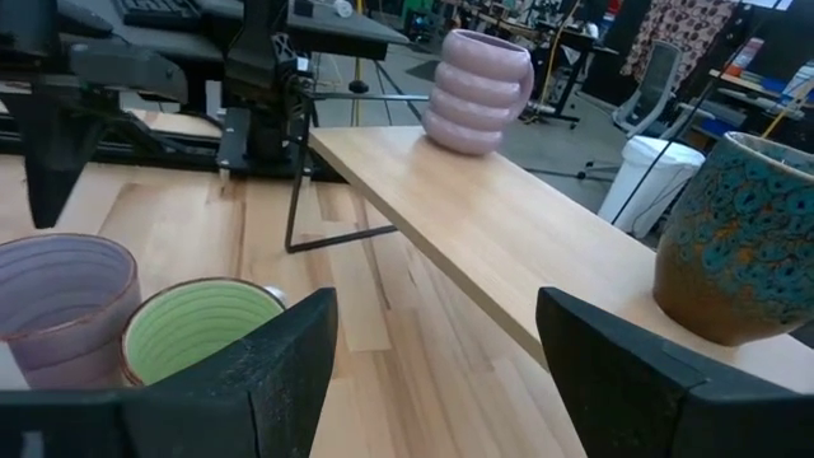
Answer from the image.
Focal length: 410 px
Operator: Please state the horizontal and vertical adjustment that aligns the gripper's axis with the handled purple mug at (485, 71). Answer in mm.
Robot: 63 millimeters right; 60 millimeters up
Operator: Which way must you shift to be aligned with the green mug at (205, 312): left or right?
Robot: Left
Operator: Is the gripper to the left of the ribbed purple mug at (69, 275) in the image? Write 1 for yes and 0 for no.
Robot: 0
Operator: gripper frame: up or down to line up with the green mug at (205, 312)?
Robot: Down
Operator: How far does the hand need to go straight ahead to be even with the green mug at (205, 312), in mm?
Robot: 124 millimeters
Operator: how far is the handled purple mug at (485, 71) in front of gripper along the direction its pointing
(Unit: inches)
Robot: 12.0 inches
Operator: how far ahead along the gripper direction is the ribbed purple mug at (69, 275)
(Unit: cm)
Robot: 14.4 centimeters
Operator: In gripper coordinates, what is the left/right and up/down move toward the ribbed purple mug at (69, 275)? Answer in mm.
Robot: 231 millimeters left; 66 millimeters down
